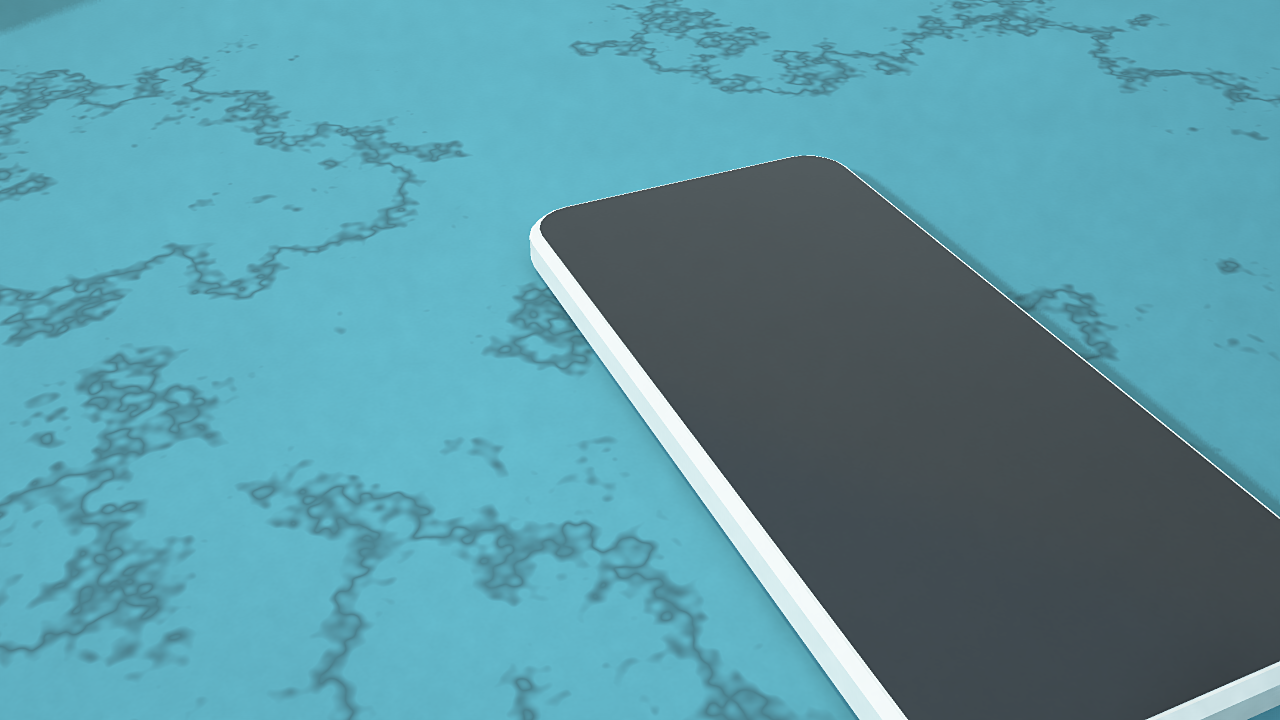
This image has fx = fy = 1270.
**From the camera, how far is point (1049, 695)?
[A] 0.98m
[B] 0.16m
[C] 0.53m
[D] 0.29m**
[B] 0.16m

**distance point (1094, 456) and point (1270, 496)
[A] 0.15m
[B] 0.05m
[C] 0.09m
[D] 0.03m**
[D] 0.03m

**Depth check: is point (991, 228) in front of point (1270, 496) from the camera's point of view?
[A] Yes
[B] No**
[B] No

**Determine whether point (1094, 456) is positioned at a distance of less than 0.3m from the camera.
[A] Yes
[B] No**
[A] Yes

